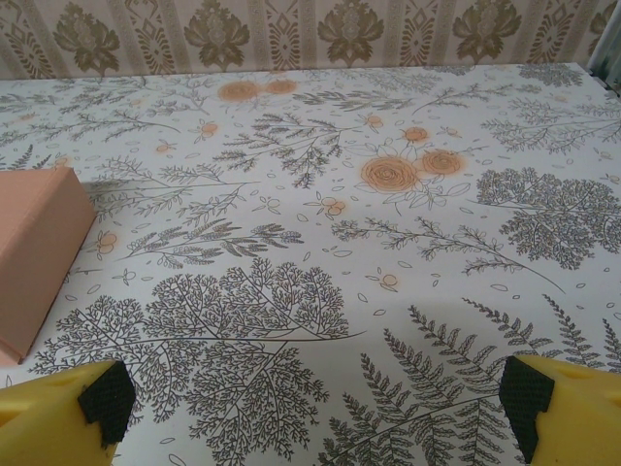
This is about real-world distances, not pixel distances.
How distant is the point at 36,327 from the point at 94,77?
0.350 meters

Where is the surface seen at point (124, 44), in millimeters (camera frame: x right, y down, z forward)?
(-205, -205, 407)

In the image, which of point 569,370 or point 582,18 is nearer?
point 569,370

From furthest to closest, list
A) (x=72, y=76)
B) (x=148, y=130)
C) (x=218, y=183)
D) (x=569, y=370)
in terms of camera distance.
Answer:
(x=72, y=76), (x=148, y=130), (x=218, y=183), (x=569, y=370)

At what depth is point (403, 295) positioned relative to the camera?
8.03 inches

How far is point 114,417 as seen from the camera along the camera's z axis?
0.086 m

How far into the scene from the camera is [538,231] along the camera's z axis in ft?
0.760

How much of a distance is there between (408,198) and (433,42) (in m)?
0.245

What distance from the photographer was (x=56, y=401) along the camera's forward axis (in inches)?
2.74

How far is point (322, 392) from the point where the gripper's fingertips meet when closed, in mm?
86

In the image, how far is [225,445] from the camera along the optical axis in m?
0.157

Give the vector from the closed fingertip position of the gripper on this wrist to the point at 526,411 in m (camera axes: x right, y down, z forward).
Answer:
(0.047, 0.005, -0.009)

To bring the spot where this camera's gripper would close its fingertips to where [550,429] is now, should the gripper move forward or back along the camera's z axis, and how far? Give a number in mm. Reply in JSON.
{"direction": "back", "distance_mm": 17}

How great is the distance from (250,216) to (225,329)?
8.1 cm

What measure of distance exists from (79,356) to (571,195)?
1.015ft

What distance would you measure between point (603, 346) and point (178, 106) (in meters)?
0.358

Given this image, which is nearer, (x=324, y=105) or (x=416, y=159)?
(x=416, y=159)

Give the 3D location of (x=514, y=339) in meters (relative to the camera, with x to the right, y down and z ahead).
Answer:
(0.099, 0.052, 0.185)

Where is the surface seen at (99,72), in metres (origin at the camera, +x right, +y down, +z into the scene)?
(-0.245, -0.184, 0.430)

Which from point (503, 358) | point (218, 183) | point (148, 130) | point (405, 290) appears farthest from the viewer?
point (148, 130)

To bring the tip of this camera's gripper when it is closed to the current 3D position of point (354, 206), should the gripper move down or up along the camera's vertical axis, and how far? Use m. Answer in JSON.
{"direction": "up", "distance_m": 0.053}

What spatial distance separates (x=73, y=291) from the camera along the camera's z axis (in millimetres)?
213

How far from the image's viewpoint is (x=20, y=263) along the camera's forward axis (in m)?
0.184

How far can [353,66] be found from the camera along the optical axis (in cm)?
42.5

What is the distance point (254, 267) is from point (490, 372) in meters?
0.133

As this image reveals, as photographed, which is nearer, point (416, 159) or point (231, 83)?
point (416, 159)

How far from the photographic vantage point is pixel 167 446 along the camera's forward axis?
0.518 feet
